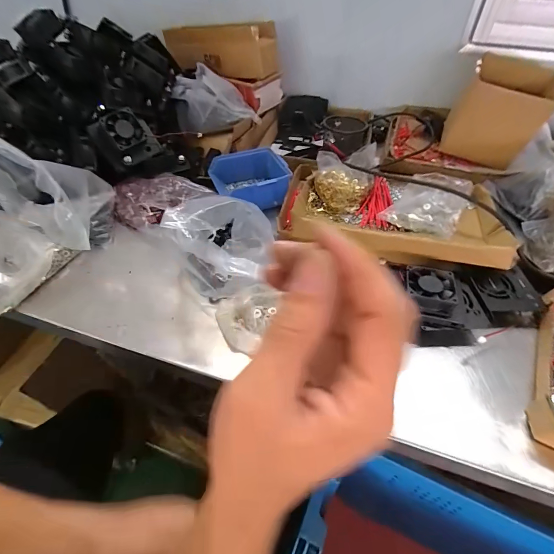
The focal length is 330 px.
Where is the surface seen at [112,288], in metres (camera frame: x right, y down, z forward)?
(-0.259, 0.018, 0.519)

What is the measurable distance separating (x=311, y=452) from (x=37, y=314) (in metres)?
0.486

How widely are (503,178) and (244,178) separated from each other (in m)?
0.504

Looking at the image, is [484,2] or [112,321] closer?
[112,321]

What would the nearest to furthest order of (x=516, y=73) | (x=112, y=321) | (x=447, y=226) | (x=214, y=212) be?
(x=112, y=321) < (x=214, y=212) < (x=447, y=226) < (x=516, y=73)

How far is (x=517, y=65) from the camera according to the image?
61.8 centimetres

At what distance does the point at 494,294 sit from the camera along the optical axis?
45.5cm

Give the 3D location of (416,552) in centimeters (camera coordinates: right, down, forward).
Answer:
(27.1, 53.4, 64.1)

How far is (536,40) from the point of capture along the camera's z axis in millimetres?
667

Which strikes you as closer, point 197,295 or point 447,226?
point 197,295

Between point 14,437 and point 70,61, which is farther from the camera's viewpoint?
point 14,437

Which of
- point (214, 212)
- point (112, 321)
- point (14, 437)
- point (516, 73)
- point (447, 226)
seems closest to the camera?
point (112, 321)

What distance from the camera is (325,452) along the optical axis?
12.1 centimetres

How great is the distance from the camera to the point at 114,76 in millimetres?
639

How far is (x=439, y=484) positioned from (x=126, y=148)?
76.0cm

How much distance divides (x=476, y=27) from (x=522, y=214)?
40.0cm

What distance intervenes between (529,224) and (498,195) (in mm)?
96

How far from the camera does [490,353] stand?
17.42 inches

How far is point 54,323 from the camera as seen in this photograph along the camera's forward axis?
45.2 centimetres

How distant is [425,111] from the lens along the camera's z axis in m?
0.783

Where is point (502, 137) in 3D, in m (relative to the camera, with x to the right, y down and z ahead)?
(0.455, -0.282, 0.668)

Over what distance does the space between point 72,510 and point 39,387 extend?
58.3 centimetres

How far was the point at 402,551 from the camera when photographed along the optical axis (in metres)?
0.642
